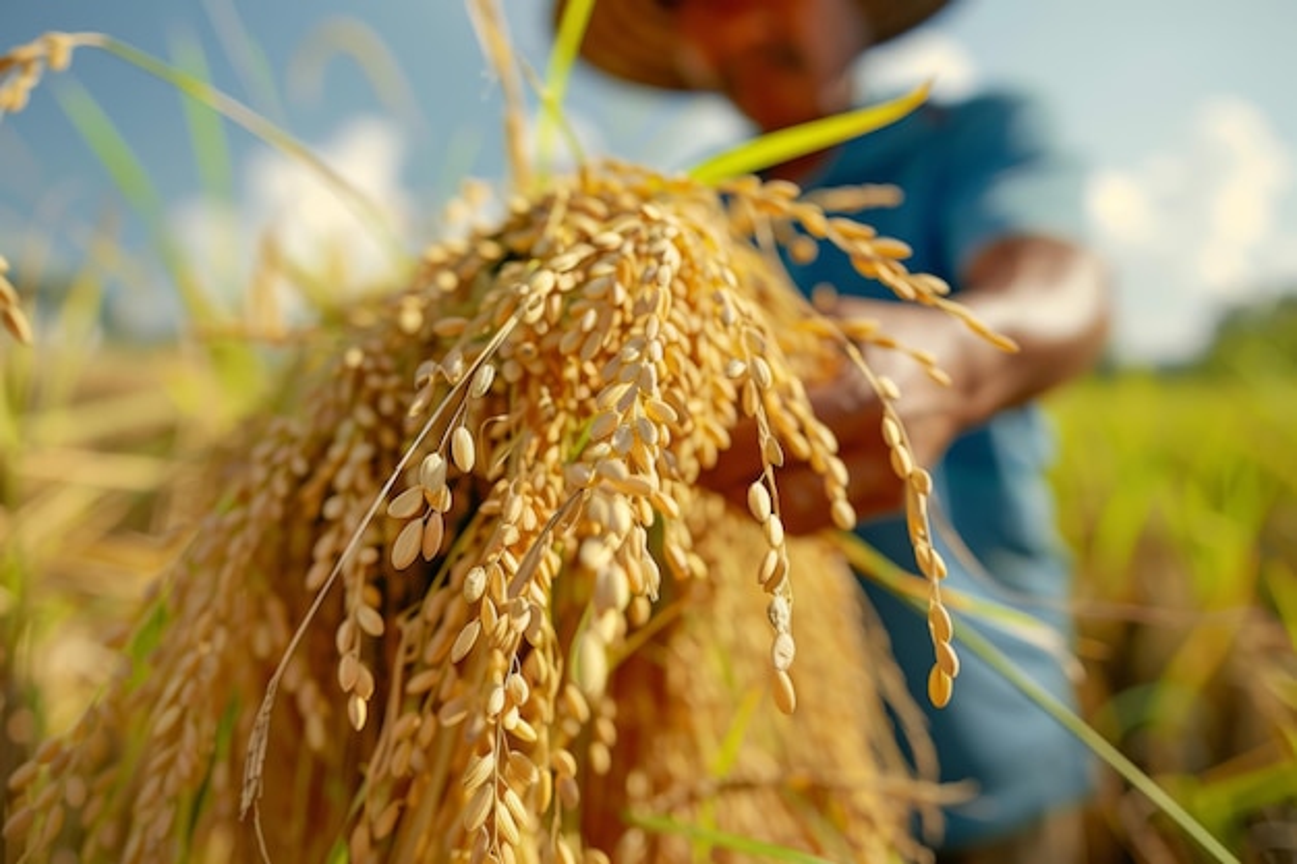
Operator: Camera-to-blue shirt seen at (x=985, y=463) range, in inches? Roughly is fine. Digits only.
Robot: 45
